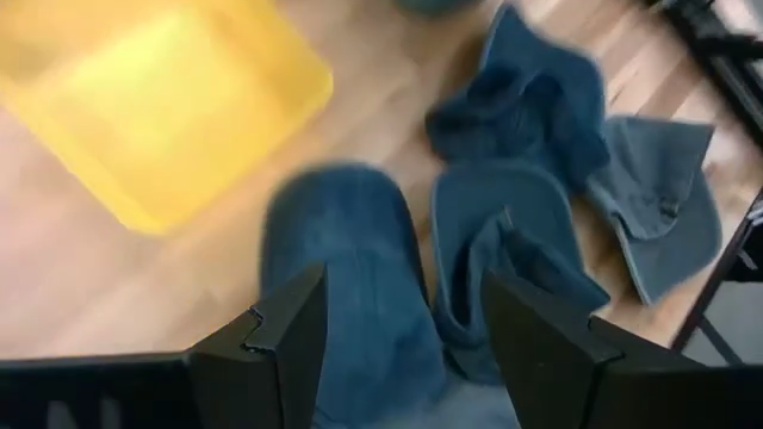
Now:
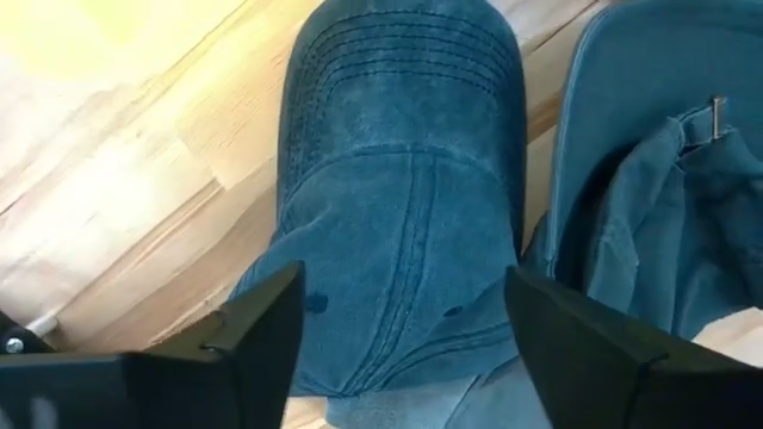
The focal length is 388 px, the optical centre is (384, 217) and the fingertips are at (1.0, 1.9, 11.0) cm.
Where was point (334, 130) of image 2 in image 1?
[305, 246]
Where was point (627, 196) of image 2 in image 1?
[479, 263]
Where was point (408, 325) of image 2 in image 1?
[380, 350]
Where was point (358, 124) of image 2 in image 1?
[320, 241]
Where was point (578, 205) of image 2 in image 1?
[454, 273]
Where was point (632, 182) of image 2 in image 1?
[479, 256]
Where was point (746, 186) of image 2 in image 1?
[538, 251]
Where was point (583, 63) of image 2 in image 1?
[436, 197]
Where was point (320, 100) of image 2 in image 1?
[292, 232]
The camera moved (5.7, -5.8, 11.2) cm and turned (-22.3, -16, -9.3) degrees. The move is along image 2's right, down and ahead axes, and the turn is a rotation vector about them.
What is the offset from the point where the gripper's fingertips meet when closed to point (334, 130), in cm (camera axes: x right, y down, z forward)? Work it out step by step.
Same point in image 1: (305, 246)
Lens distortion: small
Without the rotation = (305, 246) rotated by (22.3, 16, 9.3) degrees = (423, 86)
Parallax in x = 423 - 334 = 89 px
Pixels from centre = 423 - 384 = 39 px
Depth = (focal length * move right - pixels from centre * move ahead) / parallax = (388 * 5.7 - 39 * 11.2) / 89 = (2211.6 - 436.8) / 89 = 1774.8 / 89 = 19.9 cm
Right of the camera = (x - centre x) * depth / focal length = (334 - 384) * 19.9 / 388 = -2.6 cm
Down from the camera = (y - centre y) * depth / focal length = (130 - 217) * 19.9 / 388 = -4.5 cm
From the fingertips = (right, down, depth) - fingertips = (-2.6, -4.5, 19.9) - (1.0, 1.9, 11.0) = (-3.6, -6.4, 8.9) cm
Between the fingers? no
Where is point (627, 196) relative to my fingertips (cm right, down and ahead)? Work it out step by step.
Same point in image 1: (479, 263)
Lens distortion: small
Without the rotation = (479, 263) rotated by (22.3, 16, 9.3) degrees = (614, 132)
Parallax in y = 132 - 196 = -64 px
Pixels from centre = 132 - 217 = -85 px
Depth = (focal length * move down - pixels from centre * move ahead) / parallax = (388 * (-5.8) - (-85) * 11.2) / (-64) = (-2250.4 - (-952)) / (-64) = -1298.4 / (-64) = 20.3 cm
Right of the camera ≈ 12.9 cm
Down from the camera ≈ -1.1 cm
From the fingertips = (right, down, depth) - fingertips = (12.9, -1.1, 20.3) - (1.0, 1.9, 11.0) = (11.9, -3.0, 9.3) cm
Between the fingers? no
